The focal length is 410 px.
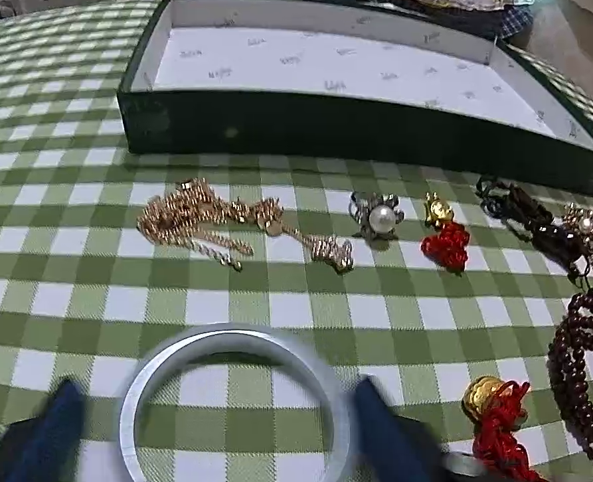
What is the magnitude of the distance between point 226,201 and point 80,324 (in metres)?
0.080

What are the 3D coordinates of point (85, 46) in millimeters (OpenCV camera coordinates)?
(-170, -173, 289)

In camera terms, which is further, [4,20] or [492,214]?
[4,20]

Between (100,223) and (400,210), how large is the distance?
0.126 m

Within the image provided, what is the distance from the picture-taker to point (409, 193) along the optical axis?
0.647 ft

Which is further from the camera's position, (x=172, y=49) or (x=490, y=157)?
(x=172, y=49)

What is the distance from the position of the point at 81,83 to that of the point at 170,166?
12.5 centimetres

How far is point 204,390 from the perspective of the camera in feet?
0.380

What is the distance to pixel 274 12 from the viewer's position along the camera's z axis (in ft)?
1.070

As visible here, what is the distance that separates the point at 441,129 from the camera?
19.7 centimetres

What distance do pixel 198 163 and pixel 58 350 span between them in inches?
4.26

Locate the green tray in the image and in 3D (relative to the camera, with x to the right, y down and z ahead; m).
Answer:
(351, 131), at (0.028, -0.053, 0.193)

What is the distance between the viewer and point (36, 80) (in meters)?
0.240

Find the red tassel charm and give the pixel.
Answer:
[499, 425]

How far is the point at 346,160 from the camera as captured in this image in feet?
0.680

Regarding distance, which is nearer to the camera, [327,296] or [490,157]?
[327,296]

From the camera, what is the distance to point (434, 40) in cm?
36.0

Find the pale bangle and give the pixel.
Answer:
[234, 439]

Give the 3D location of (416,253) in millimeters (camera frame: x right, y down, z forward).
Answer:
(51, 5, 170)

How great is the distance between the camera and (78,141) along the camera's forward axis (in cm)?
19.1
